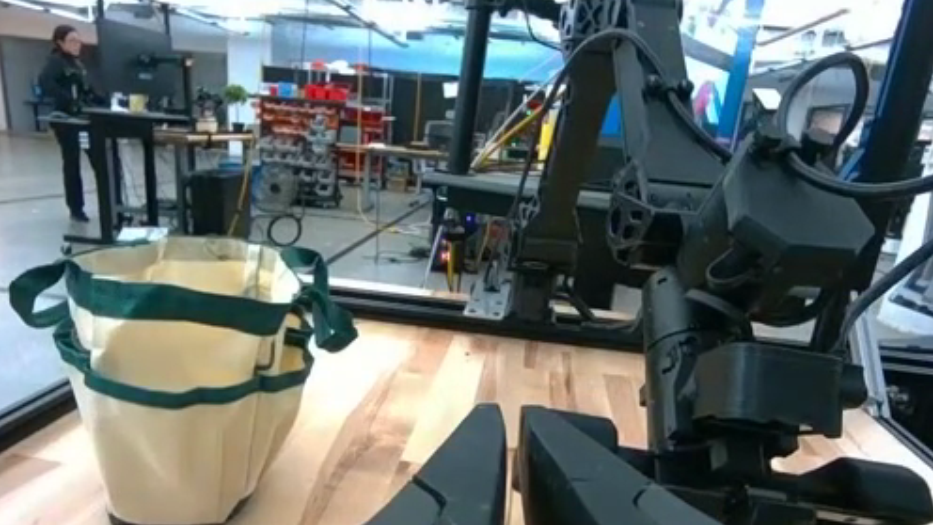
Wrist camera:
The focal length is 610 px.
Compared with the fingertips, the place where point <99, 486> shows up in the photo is lower.
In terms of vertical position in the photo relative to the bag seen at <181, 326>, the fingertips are further down.
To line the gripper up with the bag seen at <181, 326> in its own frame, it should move 158 mm left and 56 mm down.
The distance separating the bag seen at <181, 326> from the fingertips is 266 mm.
